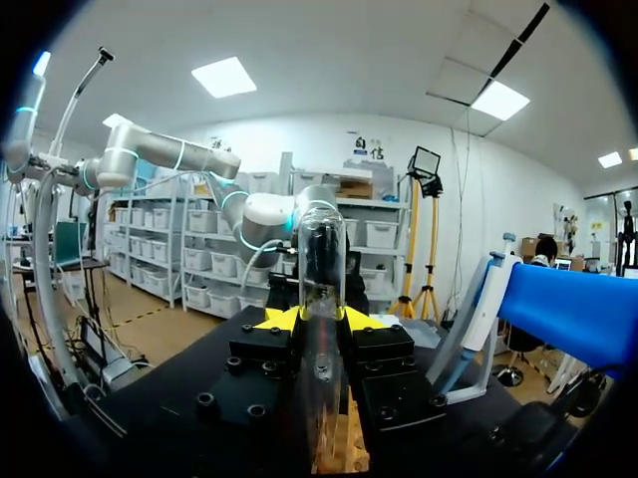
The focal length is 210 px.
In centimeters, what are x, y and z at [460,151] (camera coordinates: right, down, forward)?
(181.8, -107.3, 221.4)

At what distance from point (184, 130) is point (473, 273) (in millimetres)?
4797

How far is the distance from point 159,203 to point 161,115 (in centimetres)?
141.5

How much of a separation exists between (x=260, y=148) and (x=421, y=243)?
89.42 inches

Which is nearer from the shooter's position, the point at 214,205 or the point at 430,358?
the point at 430,358

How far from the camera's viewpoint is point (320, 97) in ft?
6.89

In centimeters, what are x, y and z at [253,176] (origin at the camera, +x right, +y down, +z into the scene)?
(-68.6, -55.4, 195.9)

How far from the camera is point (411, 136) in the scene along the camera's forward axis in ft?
7.52

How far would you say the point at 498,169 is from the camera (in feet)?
7.03

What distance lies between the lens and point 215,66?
1.39 metres

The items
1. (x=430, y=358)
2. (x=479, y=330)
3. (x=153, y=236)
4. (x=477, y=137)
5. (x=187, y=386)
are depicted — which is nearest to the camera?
(x=479, y=330)

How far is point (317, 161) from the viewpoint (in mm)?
2391

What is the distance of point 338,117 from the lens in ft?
7.85

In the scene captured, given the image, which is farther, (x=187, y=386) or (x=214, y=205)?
(x=214, y=205)

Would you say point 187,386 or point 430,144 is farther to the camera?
point 430,144

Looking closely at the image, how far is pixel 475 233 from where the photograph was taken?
216.0cm

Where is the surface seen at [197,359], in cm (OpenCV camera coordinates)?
(-26.5, 27.0, 32.6)

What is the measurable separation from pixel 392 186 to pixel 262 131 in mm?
1799

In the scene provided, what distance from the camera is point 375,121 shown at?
234.3 cm

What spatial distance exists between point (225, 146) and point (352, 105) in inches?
69.94

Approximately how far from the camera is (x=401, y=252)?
5.802 ft

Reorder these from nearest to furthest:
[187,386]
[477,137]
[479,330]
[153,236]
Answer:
[479,330] → [187,386] → [477,137] → [153,236]

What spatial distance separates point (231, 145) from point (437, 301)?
332.8 cm
